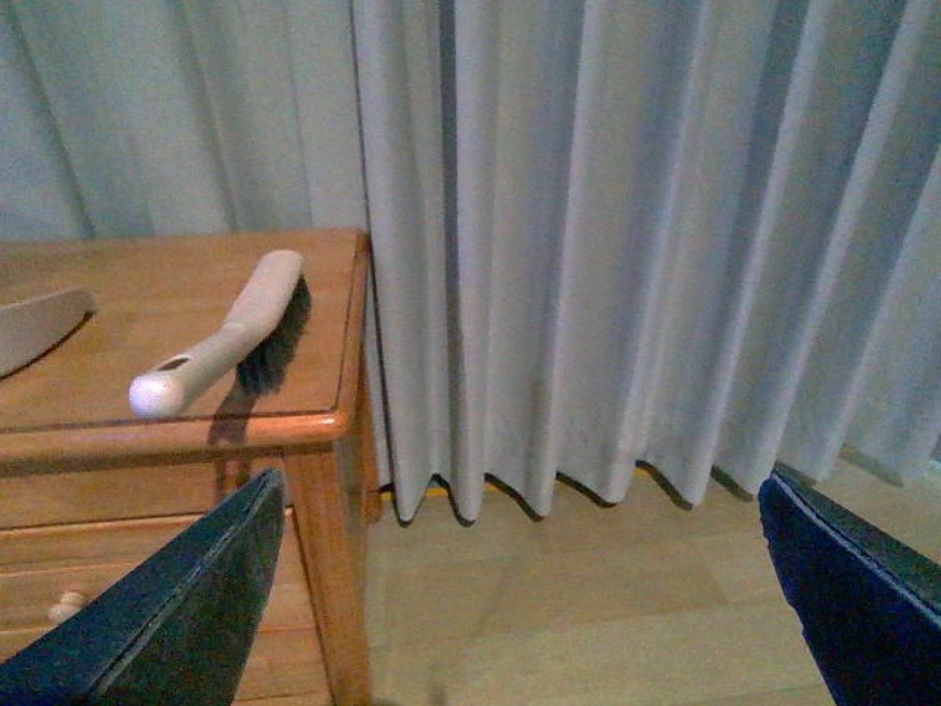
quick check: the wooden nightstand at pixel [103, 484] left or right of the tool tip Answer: Left!
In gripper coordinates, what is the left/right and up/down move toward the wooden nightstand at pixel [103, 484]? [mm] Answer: The gripper should go 280 millimetres to the left and 225 millimetres down.
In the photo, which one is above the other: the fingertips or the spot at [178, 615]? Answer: In the photo, the fingertips are above the spot at [178, 615].
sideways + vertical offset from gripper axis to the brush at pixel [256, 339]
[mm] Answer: To line the gripper up with the brush at pixel [256, 339] in its own frame, it should move 152 millimetres to the left and 113 millimetres down.
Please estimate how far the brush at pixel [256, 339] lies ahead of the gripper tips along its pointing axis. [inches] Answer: That'd be 10.6 inches.
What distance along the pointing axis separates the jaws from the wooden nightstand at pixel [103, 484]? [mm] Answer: 249 millimetres forward.
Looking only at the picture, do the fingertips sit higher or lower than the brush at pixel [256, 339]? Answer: The fingertips are lower in the picture.
